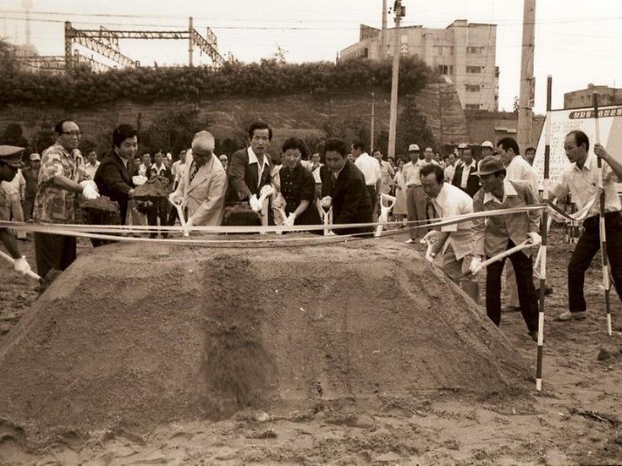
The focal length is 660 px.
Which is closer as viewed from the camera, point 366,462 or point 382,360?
point 366,462

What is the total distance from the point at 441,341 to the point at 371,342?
494mm

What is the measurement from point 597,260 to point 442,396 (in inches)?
252

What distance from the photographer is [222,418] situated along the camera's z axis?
12.8 ft

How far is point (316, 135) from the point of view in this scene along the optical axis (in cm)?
2701

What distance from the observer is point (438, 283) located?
4647mm

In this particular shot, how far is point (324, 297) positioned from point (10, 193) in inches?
323

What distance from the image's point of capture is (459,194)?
5.45m

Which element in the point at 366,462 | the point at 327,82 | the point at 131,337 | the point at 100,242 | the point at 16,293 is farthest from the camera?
the point at 327,82

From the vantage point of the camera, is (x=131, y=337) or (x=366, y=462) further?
(x=131, y=337)

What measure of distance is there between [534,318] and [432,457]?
8.32 ft

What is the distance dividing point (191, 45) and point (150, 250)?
29246 mm

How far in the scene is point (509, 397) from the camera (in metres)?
4.32

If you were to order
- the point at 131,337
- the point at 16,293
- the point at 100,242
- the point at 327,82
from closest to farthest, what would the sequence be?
the point at 131,337 < the point at 100,242 < the point at 16,293 < the point at 327,82

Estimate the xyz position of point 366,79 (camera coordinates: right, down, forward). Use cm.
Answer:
(236, -651, 2778)

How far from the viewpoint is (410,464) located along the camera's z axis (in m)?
3.43

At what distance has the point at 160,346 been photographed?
406cm

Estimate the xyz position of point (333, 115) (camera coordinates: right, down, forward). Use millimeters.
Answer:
(942, -5031, 28120)

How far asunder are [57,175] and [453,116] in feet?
79.9

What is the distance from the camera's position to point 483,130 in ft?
101

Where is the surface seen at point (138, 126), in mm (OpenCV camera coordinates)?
(-7271, -4492, 27746)

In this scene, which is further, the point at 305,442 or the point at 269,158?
the point at 269,158

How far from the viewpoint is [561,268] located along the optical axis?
9378mm
